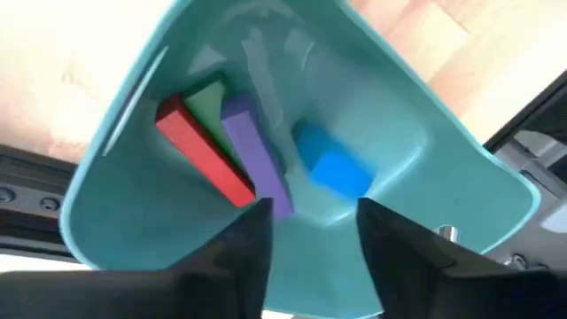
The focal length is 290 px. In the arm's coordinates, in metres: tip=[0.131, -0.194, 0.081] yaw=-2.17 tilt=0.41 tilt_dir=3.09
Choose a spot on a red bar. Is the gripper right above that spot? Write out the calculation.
Red bar: at (204, 151)
Where the gripper would land: (270, 104)
Offset right in the picture ~ -0.043 m
Offset up in the picture ~ -0.012 m
Picture right, in the arm's axes = (cos(yaw), sin(yaw)) = (cos(-2.17), sin(-2.17)) = (-0.564, -0.826)
Picture up, in the arm's axes = (-sin(yaw), cos(yaw)) = (0.826, -0.564)
Move = offset right * picture right + offset up * picture up = -0.043 * (-0.564, -0.826) + (-0.012) * (0.826, -0.564) = (0.014, 0.042) m
New position = tip + move = (0.131, -0.194) + (0.014, 0.042) = (0.145, -0.152) m
Distance to move = sqrt(0.014**2 + 0.042**2) = 0.044 m
Lined up (within 0.02 m)? 0.044 >= 0.02, so no
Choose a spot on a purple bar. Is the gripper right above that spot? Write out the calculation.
Purple bar: at (257, 151)
Where the gripper would land: (270, 104)
Offset right in the picture ~ -0.014 m
Offset up in the picture ~ -0.010 m
Picture right, in the arm's axes = (cos(yaw), sin(yaw)) = (cos(-2.17), sin(-2.17)) = (-0.564, -0.826)
Picture up, in the arm's axes = (-sin(yaw), cos(yaw)) = (0.826, -0.564)
Move = offset right * picture right + offset up * picture up = -0.014 * (-0.564, -0.826) + (-0.010) * (0.826, -0.564) = (0.000, 0.017) m
New position = tip + move = (0.131, -0.194) + (0.000, 0.017) = (0.131, -0.177) m
Distance to move = sqrt(0.000**2 + 0.017**2) = 0.017 m
Lined up (within 0.02 m)? 0.017 < 0.02, so yes
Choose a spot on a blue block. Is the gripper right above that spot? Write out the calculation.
Blue block: at (332, 164)
Where the gripper would land: (270, 104)
Offset right in the picture ~ 0.036 m
Offset up in the picture ~ -0.039 m
Picture right, in the arm's axes = (cos(yaw), sin(yaw)) = (cos(-2.17), sin(-2.17)) = (-0.564, -0.826)
Picture up, in the arm's axes = (-sin(yaw), cos(yaw)) = (0.826, -0.564)
Move = offset right * picture right + offset up * picture up = 0.036 * (-0.564, -0.826) + (-0.039) * (0.826, -0.564) = (-0.053, -0.008) m
New position = tip + move = (0.131, -0.194) + (-0.053, -0.008) = (0.078, -0.202) m
Distance to move = sqrt((-0.053)**2 + (-0.008)**2) = 0.054 m
Lined up (within 0.02 m)? 0.054 >= 0.02, so no
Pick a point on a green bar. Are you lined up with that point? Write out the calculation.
Green bar: at (211, 101)
Where the gripper would land: (270, 104)
Offset right in the picture ~ -0.035 m
Offset up in the picture ~ 0.012 m
Picture right, in the arm's axes = (cos(yaw), sin(yaw)) = (cos(-2.17), sin(-2.17)) = (-0.564, -0.826)
Picture up, in the arm's axes = (-sin(yaw), cos(yaw)) = (0.826, -0.564)
Move = offset right * picture right + offset up * picture up = -0.035 * (-0.564, -0.826) + 0.012 * (0.826, -0.564) = (0.030, 0.022) m
New position = tip + move = (0.131, -0.194) + (0.030, 0.022) = (0.161, -0.172) m
Distance to move = sqrt(0.030**2 + 0.022**2) = 0.037 m
Lined up (within 0.02 m)? 0.037 >= 0.02, so no
